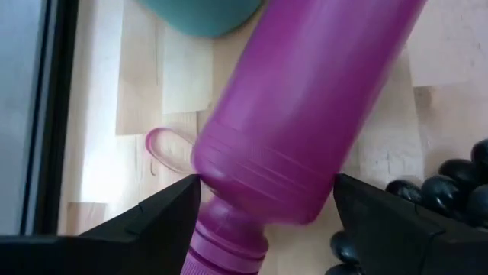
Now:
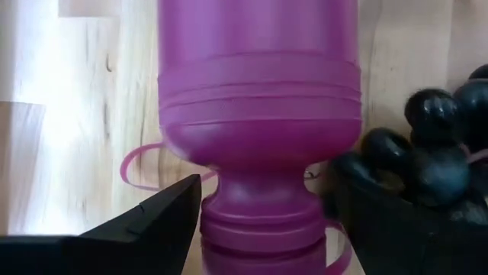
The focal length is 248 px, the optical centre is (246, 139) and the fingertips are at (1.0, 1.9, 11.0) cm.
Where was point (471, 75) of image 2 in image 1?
[439, 170]
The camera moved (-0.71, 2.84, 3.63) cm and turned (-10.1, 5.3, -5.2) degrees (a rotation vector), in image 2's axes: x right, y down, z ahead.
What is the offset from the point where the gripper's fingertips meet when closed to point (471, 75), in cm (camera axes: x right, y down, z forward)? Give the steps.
Same point in image 1: (439, 170)
Lens distortion: small
Without the rotation = (439, 170) rotated by (10.1, -5.3, 5.2) degrees = (401, 141)
Parallax in x = 401 - 471 = -70 px
Pixels from centre = 401 - 246 = 155 px
Depth = (focal length * move right - pixels from centre * move ahead) / parallax = (248 * (-0.71) - 155 * 3.63) / (-70) = (-176.08 - 562.65) / (-70) = -738.73 / (-70) = 10.6 cm
Right of the camera ≈ 9.8 cm
Down from the camera ≈ -2.8 cm
From the fingertips = (right, down, depth) - fingertips = (9.8, -2.8, 10.6) - (1.0, 1.9, 11.0) = (8.8, -4.7, -0.4) cm
Between the fingers? no
